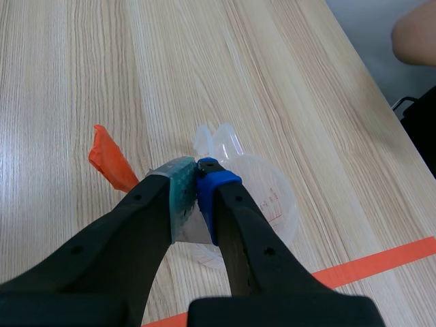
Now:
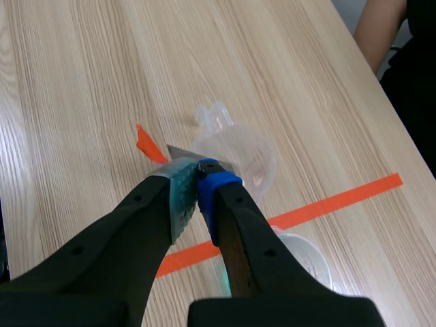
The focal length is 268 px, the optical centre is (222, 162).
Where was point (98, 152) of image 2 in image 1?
[64, 174]
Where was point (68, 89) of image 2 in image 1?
[43, 94]
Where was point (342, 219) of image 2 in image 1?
[370, 291]
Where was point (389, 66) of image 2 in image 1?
[403, 117]
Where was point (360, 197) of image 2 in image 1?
[390, 264]
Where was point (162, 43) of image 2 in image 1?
[166, 58]
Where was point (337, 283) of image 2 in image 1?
out of view
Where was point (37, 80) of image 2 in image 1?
[6, 79]
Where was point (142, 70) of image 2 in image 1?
[138, 83]
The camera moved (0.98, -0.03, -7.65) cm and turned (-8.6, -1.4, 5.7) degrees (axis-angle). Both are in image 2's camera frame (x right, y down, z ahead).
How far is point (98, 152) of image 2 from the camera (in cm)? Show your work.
In image 1: (64, 174)
Lens distortion: small
With the camera's turn undone = (64, 174) rotated by (8.6, 1.4, -5.7) degrees = (73, 149)
Disparity in x = 73 - 98 = -25 px
Pixels from centre = 73 - 222 = -149 px
Depth = (focal length * move right - pixels from centre * move ahead) / disparity = (268 * 0.98 - (-149) * (-7.65)) / (-25) = (262.64 - 1139.85) / (-25) = -877.21 / (-25) = 35.1 cm
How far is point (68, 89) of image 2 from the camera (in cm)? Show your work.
In image 1: (43, 94)
Lens distortion: small
With the camera's turn undone = (43, 94) rotated by (8.6, 1.4, -5.7) degrees = (36, 70)
Disparity in x = 36 - 68 = -32 px
Pixels from centre = 36 - 222 = -186 px
Depth = (focal length * move right - pixels from centre * move ahead) / disparity = (268 * 0.98 - (-186) * (-7.65)) / (-32) = (262.64 - 1422.9) / (-32) = -1160.26 / (-32) = 36.3 cm
